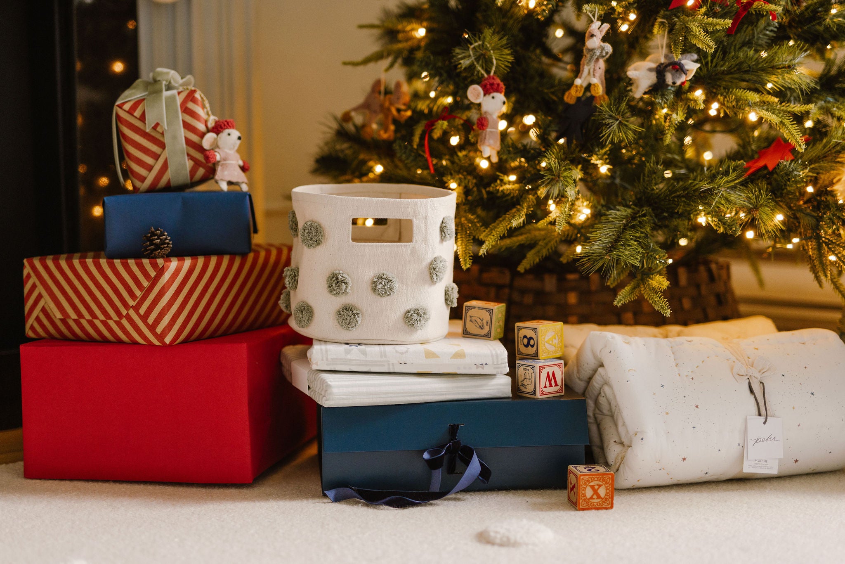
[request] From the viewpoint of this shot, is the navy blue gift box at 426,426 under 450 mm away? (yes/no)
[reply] no
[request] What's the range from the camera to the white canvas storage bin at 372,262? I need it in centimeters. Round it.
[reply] 96 cm
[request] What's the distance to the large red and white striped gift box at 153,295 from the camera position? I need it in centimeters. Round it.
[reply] 99 cm
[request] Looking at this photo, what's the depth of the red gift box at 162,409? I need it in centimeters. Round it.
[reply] 100 cm
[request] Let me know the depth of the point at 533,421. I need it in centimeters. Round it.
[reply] 98 cm
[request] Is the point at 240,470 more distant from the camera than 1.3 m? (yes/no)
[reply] no
